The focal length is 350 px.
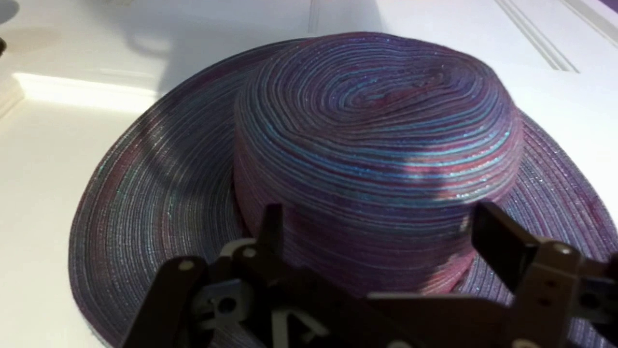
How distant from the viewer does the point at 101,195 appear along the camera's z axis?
0.681ft

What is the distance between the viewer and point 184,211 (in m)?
0.210

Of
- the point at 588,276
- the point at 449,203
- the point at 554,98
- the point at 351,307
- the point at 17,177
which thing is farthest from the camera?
the point at 554,98

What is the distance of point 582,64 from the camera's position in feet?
1.627

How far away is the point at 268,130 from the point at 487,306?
0.114 meters

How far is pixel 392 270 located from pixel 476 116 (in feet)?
0.261

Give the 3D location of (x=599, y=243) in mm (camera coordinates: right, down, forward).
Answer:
(168, 39, 206)

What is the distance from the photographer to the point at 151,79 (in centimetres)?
36.1

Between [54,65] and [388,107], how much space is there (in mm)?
357

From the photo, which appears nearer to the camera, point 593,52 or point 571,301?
point 571,301

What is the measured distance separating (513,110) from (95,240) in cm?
22.6

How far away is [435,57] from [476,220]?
0.093m

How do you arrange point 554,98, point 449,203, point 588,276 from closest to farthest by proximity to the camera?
point 588,276
point 449,203
point 554,98

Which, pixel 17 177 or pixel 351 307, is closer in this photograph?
pixel 351 307

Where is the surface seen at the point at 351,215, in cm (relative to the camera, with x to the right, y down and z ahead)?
(1.8, 1.7, 15.2)

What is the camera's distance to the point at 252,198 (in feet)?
0.602

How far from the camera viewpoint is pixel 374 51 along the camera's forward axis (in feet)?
0.660

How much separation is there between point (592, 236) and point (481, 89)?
0.121 meters

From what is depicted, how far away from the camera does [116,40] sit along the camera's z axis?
404mm

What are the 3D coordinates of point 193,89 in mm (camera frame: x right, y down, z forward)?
(-85, -63, 260)

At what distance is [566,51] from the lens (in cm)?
51.7

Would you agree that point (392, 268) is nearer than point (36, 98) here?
Yes

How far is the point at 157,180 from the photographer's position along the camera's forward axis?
8.59 inches
